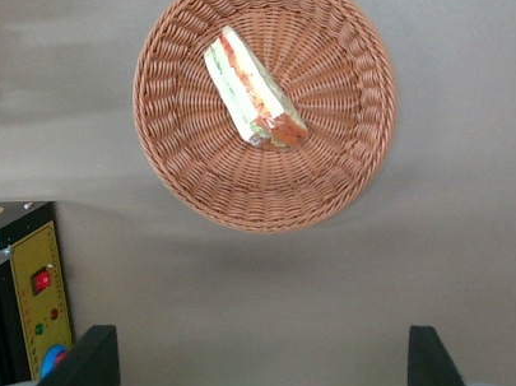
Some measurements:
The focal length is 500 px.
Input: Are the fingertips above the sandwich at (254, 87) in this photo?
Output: No.
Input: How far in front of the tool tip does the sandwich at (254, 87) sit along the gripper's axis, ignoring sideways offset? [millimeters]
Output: Counting only the direction the gripper points, the sandwich at (254, 87) is ahead of the jaw tips by 357 mm.
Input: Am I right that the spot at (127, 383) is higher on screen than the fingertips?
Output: No.
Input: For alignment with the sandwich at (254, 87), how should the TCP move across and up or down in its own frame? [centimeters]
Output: In the tool frame, pointing the fingers straight at the sandwich at (254, 87) calls for a shift of 3.7 cm left and 8.5 cm up.
